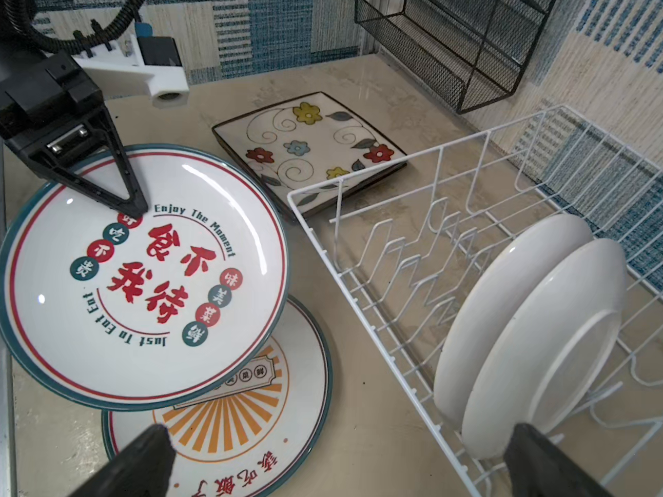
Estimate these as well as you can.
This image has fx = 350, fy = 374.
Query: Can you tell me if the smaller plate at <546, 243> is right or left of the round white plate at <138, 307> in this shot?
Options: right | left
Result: right
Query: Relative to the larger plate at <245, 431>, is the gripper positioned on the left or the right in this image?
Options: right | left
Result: right
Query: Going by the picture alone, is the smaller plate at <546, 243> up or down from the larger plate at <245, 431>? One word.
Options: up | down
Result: up
